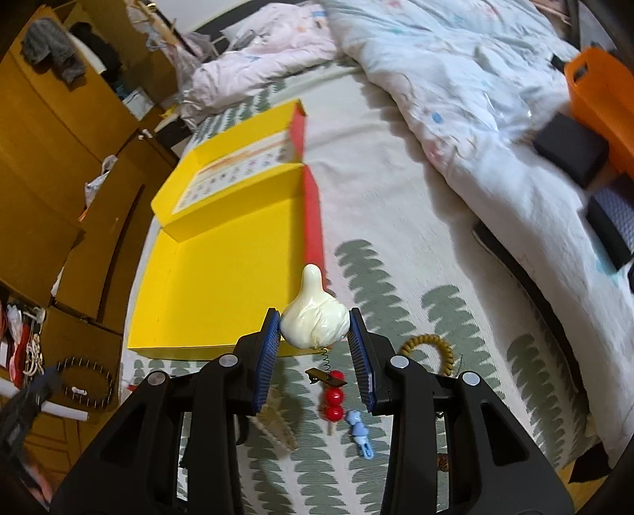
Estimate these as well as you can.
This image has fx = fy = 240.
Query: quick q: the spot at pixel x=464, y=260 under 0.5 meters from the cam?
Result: yes
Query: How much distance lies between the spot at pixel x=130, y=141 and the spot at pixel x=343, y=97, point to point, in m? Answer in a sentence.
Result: Going straight from the spot at pixel x=130, y=141 to the spot at pixel x=343, y=97 covers 1.444 meters.
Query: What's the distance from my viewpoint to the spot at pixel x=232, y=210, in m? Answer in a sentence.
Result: The distance between the lens and the spot at pixel x=232, y=210 is 0.415 meters.
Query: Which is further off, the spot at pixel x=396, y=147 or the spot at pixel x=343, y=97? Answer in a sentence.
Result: Ranking the spot at pixel x=396, y=147 and the spot at pixel x=343, y=97 by depth, the farther comes out as the spot at pixel x=343, y=97.
